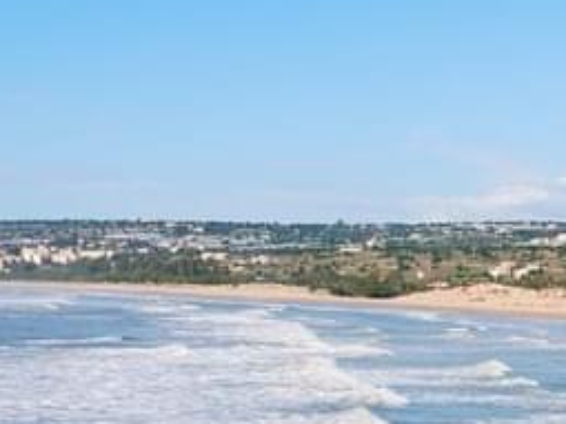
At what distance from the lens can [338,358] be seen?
59.0 meters

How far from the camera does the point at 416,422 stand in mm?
38171

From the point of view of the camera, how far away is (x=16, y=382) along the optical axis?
158ft

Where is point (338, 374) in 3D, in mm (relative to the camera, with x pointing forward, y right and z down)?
(50999, 1788, 5248)

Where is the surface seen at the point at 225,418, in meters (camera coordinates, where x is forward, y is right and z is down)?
(39.54, -1.45, 5.17)

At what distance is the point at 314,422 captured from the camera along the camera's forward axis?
38085 mm

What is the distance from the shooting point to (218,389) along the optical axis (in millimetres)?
46514

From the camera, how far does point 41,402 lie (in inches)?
1682

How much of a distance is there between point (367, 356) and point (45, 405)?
20.7 m

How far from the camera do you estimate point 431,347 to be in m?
67.2

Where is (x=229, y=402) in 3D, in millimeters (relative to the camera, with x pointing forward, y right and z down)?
(43026, -1455, 5202)

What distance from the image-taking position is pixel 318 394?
4472 cm

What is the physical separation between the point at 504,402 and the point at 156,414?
9.39m

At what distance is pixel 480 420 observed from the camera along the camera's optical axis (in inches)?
1513
